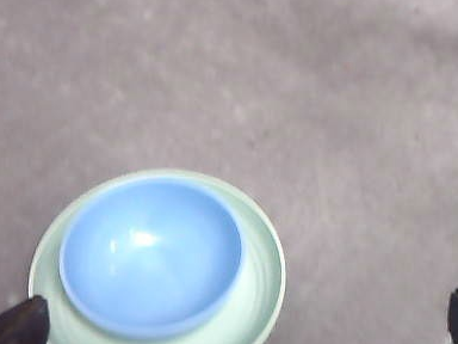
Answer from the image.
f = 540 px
**Question:** Please find the distance between the plate near (x=260, y=286) and the gripper's fingertips.
[A] 0.325 m [B] 0.181 m
**Answer:** A

**Question:** On which side, left or right, of the fingers is the bowl near (x=149, y=255)?
[A] left [B] right
**Answer:** A

**Question:** Determine the axial distance between the fingertips and the bowl near (x=149, y=255).
[A] 0.671 m [B] 0.306 m
**Answer:** B

